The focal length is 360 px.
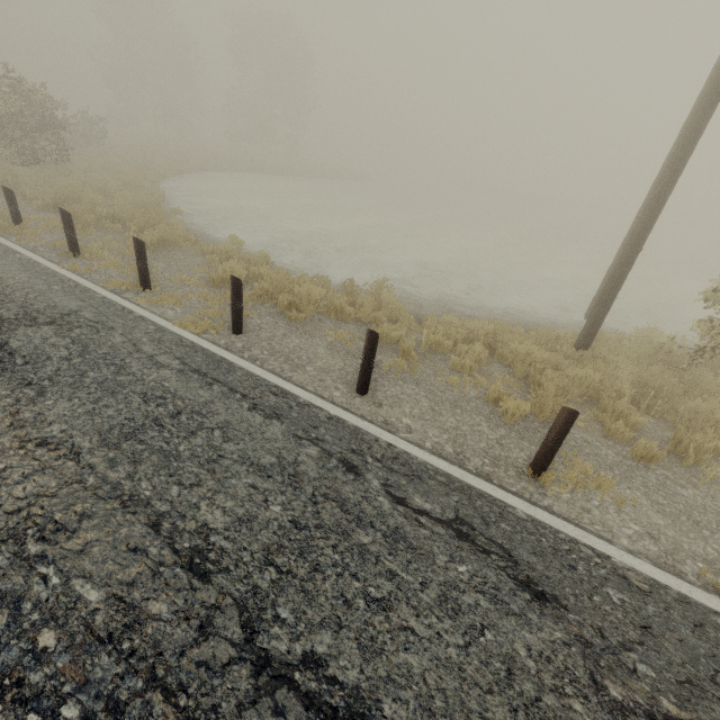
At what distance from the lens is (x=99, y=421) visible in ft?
12.4

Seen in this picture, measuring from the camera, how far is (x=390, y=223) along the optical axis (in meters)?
21.2

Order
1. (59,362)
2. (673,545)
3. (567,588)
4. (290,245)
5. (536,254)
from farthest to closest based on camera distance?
(536,254), (290,245), (59,362), (673,545), (567,588)

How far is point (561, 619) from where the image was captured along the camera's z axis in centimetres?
280

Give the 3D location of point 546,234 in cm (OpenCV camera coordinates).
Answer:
(1472, -991, 2845)

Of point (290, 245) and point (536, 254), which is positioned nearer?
point (290, 245)

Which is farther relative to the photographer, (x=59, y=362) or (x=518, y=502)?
(x=59, y=362)

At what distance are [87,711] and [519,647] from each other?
270 cm

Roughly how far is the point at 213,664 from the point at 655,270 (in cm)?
2787

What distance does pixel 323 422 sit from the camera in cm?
441

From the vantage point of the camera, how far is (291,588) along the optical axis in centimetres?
266

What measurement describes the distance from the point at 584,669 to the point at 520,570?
71cm

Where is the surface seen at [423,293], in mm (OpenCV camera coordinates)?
(1870, -1970, 10594)

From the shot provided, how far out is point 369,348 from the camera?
4.91 metres

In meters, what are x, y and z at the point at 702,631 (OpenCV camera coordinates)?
(2.77, 2.20, 2.92)

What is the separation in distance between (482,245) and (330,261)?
434 inches

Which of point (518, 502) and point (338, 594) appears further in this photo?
point (518, 502)

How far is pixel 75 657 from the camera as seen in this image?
7.02 feet

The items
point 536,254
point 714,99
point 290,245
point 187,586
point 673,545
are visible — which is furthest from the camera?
point 536,254

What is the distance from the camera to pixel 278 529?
3.05 meters
